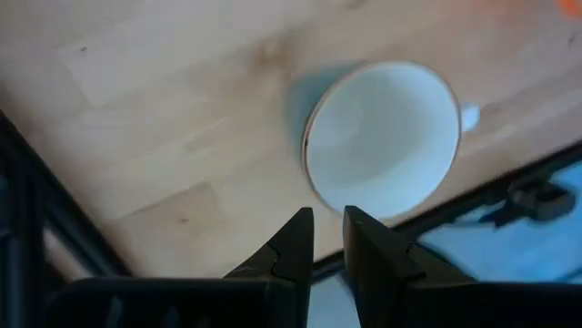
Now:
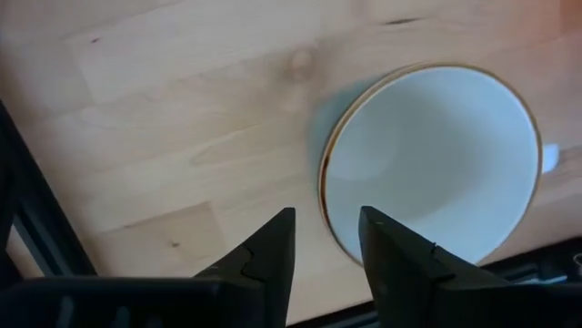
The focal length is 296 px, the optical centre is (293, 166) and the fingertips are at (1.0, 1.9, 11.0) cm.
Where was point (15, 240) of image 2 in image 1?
[49, 239]
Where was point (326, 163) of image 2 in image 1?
[306, 143]
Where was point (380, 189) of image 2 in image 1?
[350, 154]
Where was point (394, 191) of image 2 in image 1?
[360, 156]
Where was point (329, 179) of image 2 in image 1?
[309, 155]
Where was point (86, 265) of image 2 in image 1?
[108, 249]
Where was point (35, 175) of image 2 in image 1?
[51, 179]
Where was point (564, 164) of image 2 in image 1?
[482, 120]
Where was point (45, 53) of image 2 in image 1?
[39, 65]
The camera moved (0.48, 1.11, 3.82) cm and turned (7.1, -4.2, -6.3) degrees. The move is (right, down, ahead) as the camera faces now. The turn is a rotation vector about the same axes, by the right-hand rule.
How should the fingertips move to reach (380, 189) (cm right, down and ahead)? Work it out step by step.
Same point in image 1: (350, 154)
Lens distortion: small
With the camera's turn undone = (350, 154) rotated by (-7.1, 4.2, 6.3) degrees = (372, 198)
Shift in y = 198 - 189 = 9 px, too small to triangulate
Depth by eye ~ 23.7 cm
Right of the camera = (x - centre x) * depth / focal length = (380 - 293) * 23.7 / 296 = 7.0 cm
Down from the camera = (y - centre y) * depth / focal length = (189 - 166) * 23.7 / 296 = 1.8 cm
Offset = (right, down, depth) - fingertips = (7.0, 1.8, 23.7) - (1.0, 1.9, 11.0) = (6.0, -0.1, 12.7) cm
Is that point where the fingertips would close? no
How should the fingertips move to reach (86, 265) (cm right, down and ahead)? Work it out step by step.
Same point in image 1: (108, 249)
Lens distortion: small
With the camera's turn undone = (108, 249) rotated by (-7.1, 4.2, 6.3) degrees = (121, 266)
Shift in x = 121 - 86 = 35 px
Pixels from centre = 121 - 293 = -172 px
Depth = (focal length * move right - pixels from centre * move ahead) / shift = (296 * 0.48 - (-172) * 3.82) / 35 = (142.08 - (-657.04)) / 35 = 799.12 / 35 = 22.8 cm
Right of the camera ~ -16.2 cm
Down from the camera ~ 7.7 cm
Offset = (right, down, depth) - fingertips = (-16.2, 7.7, 22.8) - (1.0, 1.9, 11.0) = (-17.2, 5.8, 11.8) cm
Is that point where the fingertips would close? no
